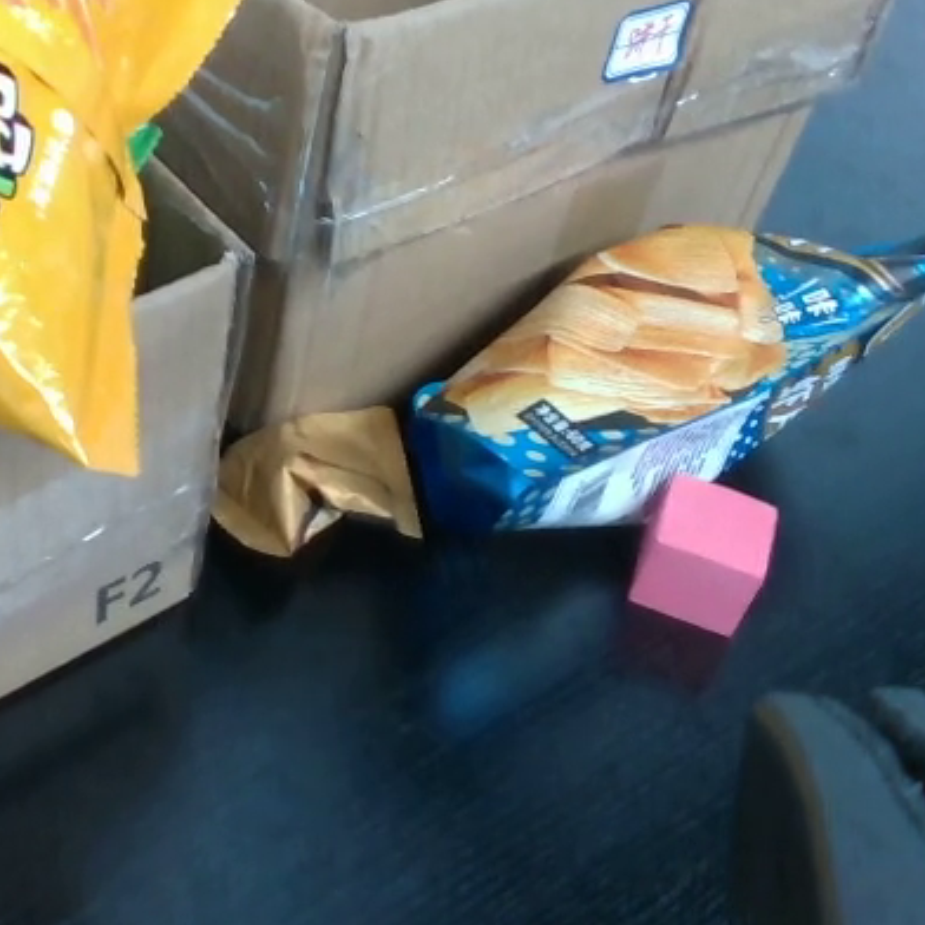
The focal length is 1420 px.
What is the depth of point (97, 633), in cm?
47.9
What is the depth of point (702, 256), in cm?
55.2
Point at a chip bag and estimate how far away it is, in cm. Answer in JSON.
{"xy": [690, 338], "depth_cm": 51.9}
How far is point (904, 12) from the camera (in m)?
0.885
